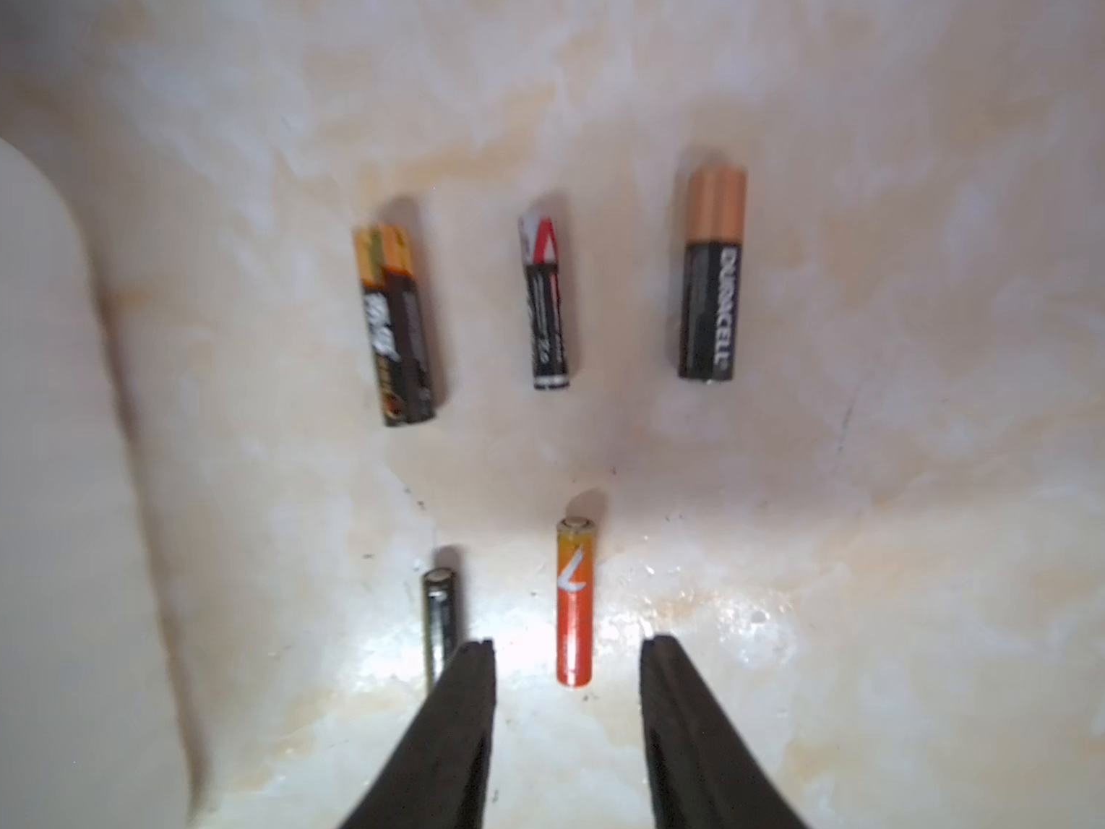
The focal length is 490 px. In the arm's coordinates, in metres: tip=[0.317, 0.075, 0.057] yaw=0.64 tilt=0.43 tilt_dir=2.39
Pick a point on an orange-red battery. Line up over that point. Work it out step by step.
Orange-red battery: at (573, 607)
Going straight down, the gripper lands at: (575, 593)
Gap right in the image ~ -0.001 m
Gap up in the image ~ -0.004 m
Image right, in the arm's axes = (cos(yaw), sin(yaw)) = (cos(0.64), sin(0.64)) = (0.802, 0.597)
Image up, in the arm's axes = (-sin(yaw), cos(yaw)) = (-0.597, 0.802)
Move = gap right * image right + gap up * image up = -0.001 * (0.802, 0.597) + (-0.004) * (-0.597, 0.802) = (0.002, -0.004) m
Target = tip + move = (0.317, 0.075) + (0.002, -0.004) = (0.319, 0.071) m
Distance to move = sqrt(0.002**2 + (-0.004)**2) = 0.004 m
Lined up to begin with (within 0.02 m)? 0.004 < 0.02, so yes
